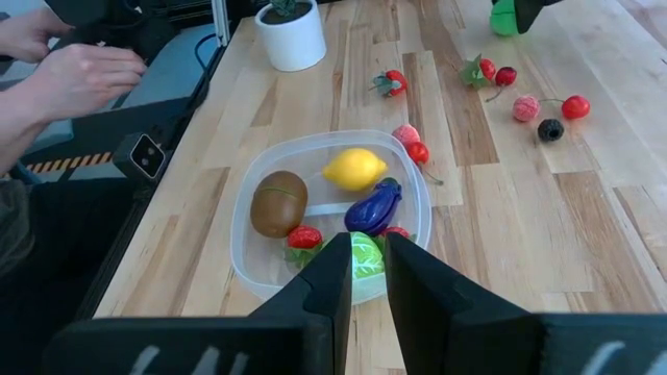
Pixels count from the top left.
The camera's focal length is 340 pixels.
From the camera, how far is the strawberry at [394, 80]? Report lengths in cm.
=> 42.9
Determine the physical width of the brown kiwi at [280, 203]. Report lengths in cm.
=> 4.9
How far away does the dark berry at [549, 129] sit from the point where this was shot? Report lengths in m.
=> 0.343
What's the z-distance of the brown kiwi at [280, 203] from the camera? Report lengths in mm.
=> 308
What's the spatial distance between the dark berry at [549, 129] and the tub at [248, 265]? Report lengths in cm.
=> 33.0
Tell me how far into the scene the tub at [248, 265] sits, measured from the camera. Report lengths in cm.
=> 32.8
